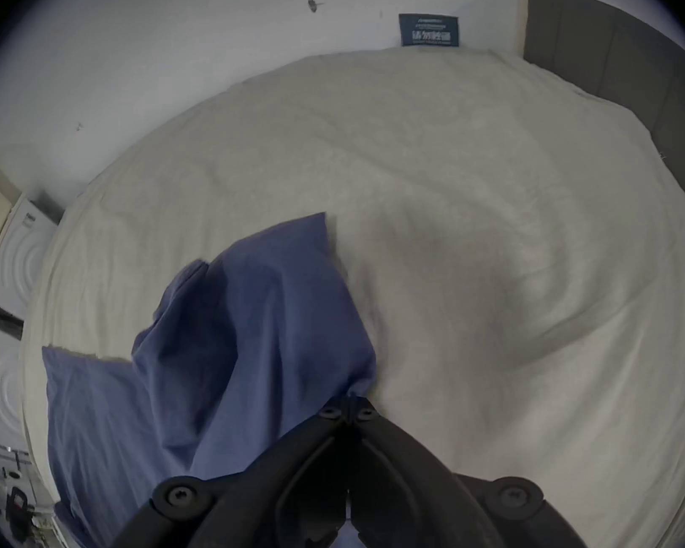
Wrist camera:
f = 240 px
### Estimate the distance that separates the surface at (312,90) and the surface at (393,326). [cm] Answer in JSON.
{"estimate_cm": 38.5}

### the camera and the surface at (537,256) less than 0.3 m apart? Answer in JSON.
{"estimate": true}

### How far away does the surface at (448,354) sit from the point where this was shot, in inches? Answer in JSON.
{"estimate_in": 4.2}

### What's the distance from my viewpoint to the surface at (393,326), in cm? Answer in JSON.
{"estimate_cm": 12.1}

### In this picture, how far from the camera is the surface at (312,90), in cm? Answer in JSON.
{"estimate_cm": 31.5}

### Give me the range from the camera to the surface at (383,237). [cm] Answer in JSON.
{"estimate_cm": 14.7}

